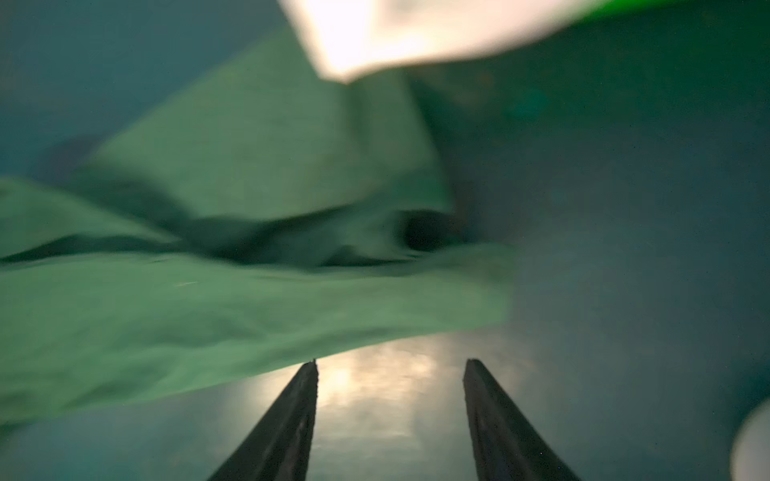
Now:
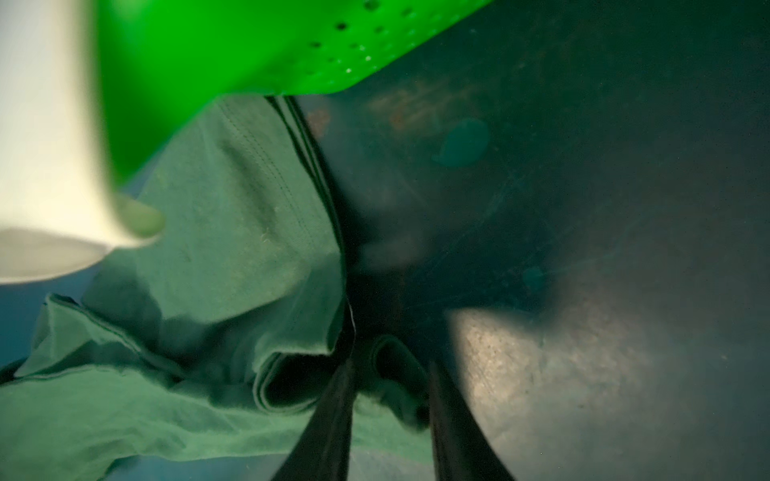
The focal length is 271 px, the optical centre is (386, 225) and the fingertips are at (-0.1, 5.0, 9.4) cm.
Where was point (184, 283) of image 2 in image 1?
[236, 181]
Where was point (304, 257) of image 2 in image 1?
[391, 165]
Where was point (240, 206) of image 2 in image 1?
[336, 111]
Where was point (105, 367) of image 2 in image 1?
[122, 254]
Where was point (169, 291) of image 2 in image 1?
[206, 190]
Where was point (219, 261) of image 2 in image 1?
[292, 160]
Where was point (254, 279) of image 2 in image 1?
[329, 181]
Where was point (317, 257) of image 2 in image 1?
[408, 164]
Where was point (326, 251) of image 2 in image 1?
[418, 160]
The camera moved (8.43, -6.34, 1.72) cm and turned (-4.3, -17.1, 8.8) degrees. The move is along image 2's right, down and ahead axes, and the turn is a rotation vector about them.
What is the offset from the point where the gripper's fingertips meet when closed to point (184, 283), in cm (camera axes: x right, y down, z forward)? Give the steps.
In image 1: (236, 181)
Lens distortion: small
With the camera's turn undone = (236, 181) rotated by (4.3, 17.1, -8.8) degrees = (322, 181)
Parallax in x = 322 - 184 = 138 px
Pixels from centre = 322 - 386 = -64 px
Depth = (focal length * move right - pixels from centre * move ahead) / parallax = (271 * 8.43 - (-64) * 1.72) / 138 = (2284.53 - (-110.08)) / 138 = 2394.61 / 138 = 17.4 cm
Right of the camera ~ -13.1 cm
Down from the camera ~ 3.5 cm
Offset = (right, down, depth) - fingertips = (-13.1, 3.5, 17.4) - (-0.1, 5.0, 9.4) = (-13.0, -1.5, 8.0) cm
Between the fingers? no
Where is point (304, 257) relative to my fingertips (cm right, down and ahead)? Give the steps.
In image 1: (391, 165)
Lens distortion: small
With the camera's turn undone = (391, 165) rotated by (4.3, 17.1, -8.8) degrees = (464, 133)
Parallax in x = 464 - 304 = 160 px
Pixels from centre = 464 - 386 = 78 px
Depth = (focal length * move right - pixels from centre * move ahead) / parallax = (271 * 8.43 - 78 * 1.72) / 160 = (2284.53 - 134.16) / 160 = 2150.37 / 160 = 13.4 cm
Right of the camera = (x - centre x) * depth / focal length = (304 - 386) * 13.4 / 271 = -4.1 cm
Down from the camera = (y - centre y) * depth / focal length = (257 - 225) * 13.4 / 271 = 1.6 cm
Offset = (right, down, depth) - fingertips = (-4.1, 1.6, 13.4) - (-0.1, 5.0, 9.4) = (-4.0, -3.4, 4.0) cm
Between the fingers? no
